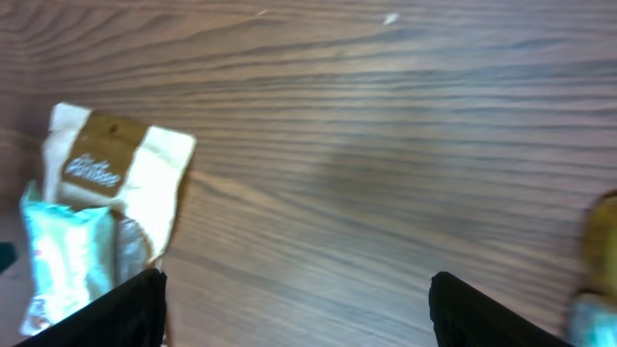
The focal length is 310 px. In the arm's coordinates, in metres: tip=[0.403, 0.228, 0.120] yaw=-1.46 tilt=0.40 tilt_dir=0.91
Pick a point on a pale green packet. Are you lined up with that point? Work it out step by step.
Pale green packet: pixel (71, 235)
Spot straight below the gripper: (360, 196)
Offset right in the picture ≈ -0.195 m
Offset up in the picture ≈ -0.030 m
Picture right, in the arm's axes = (cos(yaw), sin(yaw)) = (cos(-1.46), sin(-1.46)) = (0.111, -0.994)
Picture up, in the arm's axes = (-sin(yaw), cos(yaw)) = (0.994, 0.111)
Move = offset right * picture right + offset up * picture up = -0.195 * (0.111, -0.994) + (-0.030) * (0.994, 0.111) = (-0.051, 0.191) m
Target = tip + move = (0.403, 0.228) + (-0.051, 0.191) = (0.352, 0.419) m
Distance to move = sqrt((-0.051)^2 + 0.191^2) = 0.198 m
Lined up (within 0.02 m)? 0.198 >= 0.02, so no
